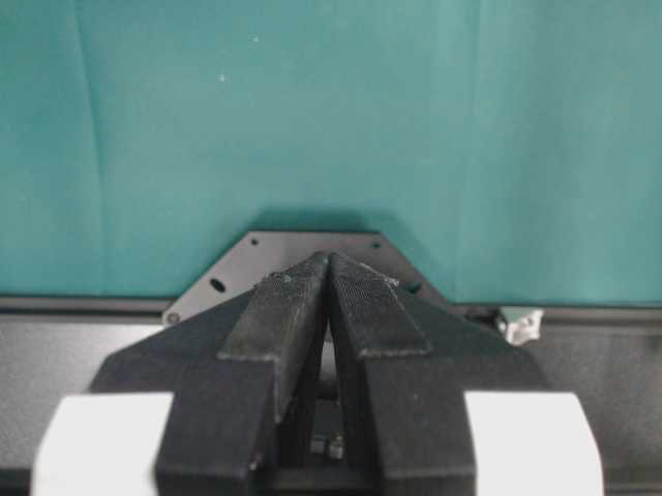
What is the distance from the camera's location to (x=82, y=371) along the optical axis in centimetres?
48.2

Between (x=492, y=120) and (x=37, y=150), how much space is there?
294mm

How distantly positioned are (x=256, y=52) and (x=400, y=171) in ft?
0.39

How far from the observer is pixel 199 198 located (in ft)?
1.44

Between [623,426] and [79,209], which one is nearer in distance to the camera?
[79,209]

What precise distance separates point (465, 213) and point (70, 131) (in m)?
0.26

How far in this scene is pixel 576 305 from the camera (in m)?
0.47

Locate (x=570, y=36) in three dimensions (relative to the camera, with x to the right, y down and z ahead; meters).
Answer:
(0.154, -0.127, 0.402)

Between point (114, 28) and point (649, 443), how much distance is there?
48.8 cm

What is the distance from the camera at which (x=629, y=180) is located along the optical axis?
1.425 feet

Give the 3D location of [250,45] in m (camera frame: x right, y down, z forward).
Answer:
(-0.042, -0.122, 0.404)

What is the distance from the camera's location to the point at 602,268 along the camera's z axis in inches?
17.94

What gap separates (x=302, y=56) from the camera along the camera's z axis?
0.41 metres

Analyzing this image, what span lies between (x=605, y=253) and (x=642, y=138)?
0.265 feet

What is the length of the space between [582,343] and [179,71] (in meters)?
0.34

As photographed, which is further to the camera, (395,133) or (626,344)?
(626,344)

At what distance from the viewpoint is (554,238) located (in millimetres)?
448

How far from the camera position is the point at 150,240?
1.468 ft

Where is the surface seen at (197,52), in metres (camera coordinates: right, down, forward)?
(-0.075, -0.118, 0.405)

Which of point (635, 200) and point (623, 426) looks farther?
point (623, 426)

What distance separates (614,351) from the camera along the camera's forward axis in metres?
0.48
